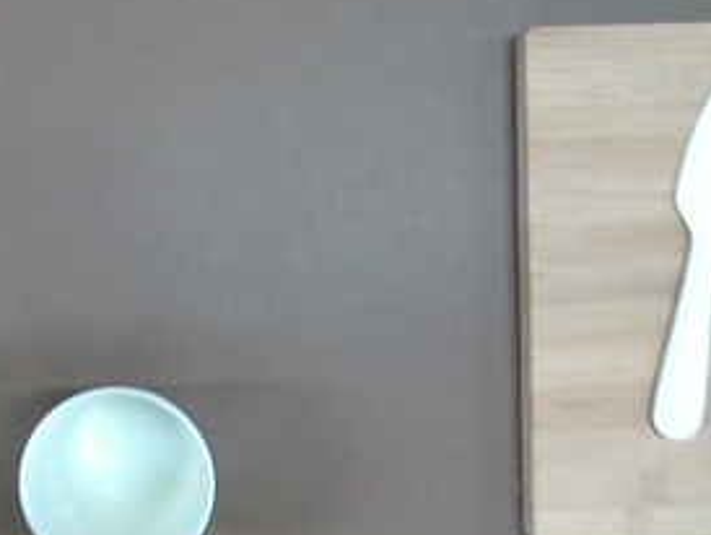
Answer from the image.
Input: Along the viewing direction, how far away is the spot at <164, 107>?
Output: 46.2 cm.
Input: Along the viewing direction, how far away is the spot at <637, 6>?
Output: 49.6 cm.
Input: Along the viewing direction, how far away is the spot at <390, 393>?
Output: 47.8 cm.
Input: Along the viewing direction, how far away is the spot at <94, 222>?
Output: 45.7 cm.
Input: Along the viewing direction, how far away is the spot at <613, 214>?
Output: 47.9 cm.
Input: Along the viewing direction, how far away is the spot at <317, 383>?
Output: 47.3 cm.
Input: Work out how far the spot at <146, 102> is from the camera's viewpoint.
Output: 46.1 cm.
